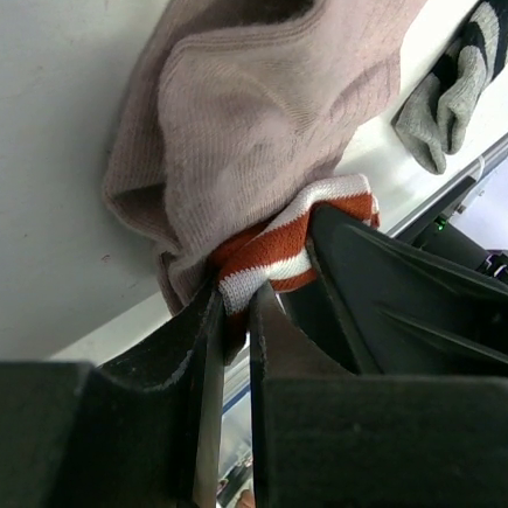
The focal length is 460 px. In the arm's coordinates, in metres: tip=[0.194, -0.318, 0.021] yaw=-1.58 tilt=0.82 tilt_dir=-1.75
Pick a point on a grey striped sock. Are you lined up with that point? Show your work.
Grey striped sock: at (432, 119)
Spot straight below the gripper: (210, 257)
Gap right in the image ≈ 0.119 m
Gap up in the image ≈ -0.009 m, after correcting for the viewing angle (in raw pixels, the point is above the landing spot)
Image right, in the arm's axes = (cos(yaw), sin(yaw)) = (cos(-1.58), sin(-1.58)) = (-0.009, -1.000)
Image up, in the arm's axes = (-sin(yaw), cos(yaw)) = (1.000, -0.009)
Move = gap right * image right + gap up * image up = 0.119 * (-0.009, -1.000) + (-0.009) * (1.000, -0.009) = (-0.010, -0.119) m
New position = tip + move = (0.194, -0.318) + (-0.010, -0.119) = (0.184, -0.437) m
Distance to move = sqrt((-0.010)^2 + (-0.119)^2) = 0.119 m
Lined up (within 0.02 m)? 0.119 >= 0.02, so no
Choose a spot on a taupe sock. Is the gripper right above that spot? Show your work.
Taupe sock: at (272, 51)
Spot straight below the gripper: (210, 257)
Gap right in the image ≈ 0.018 m
Gap up in the image ≈ 0.075 m
Image right, in the arm's axes = (cos(yaw), sin(yaw)) = (cos(-1.58), sin(-1.58)) = (-0.009, -1.000)
Image up, in the arm's axes = (-sin(yaw), cos(yaw)) = (1.000, -0.009)
Move = gap right * image right + gap up * image up = 0.018 * (-0.009, -1.000) + 0.075 * (1.000, -0.009) = (0.075, -0.019) m
New position = tip + move = (0.194, -0.318) + (0.075, -0.019) = (0.269, -0.337) m
Distance to move = sqrt(0.075^2 + (-0.019)^2) = 0.077 m
Lined up (within 0.02 m)? 0.077 >= 0.02, so no
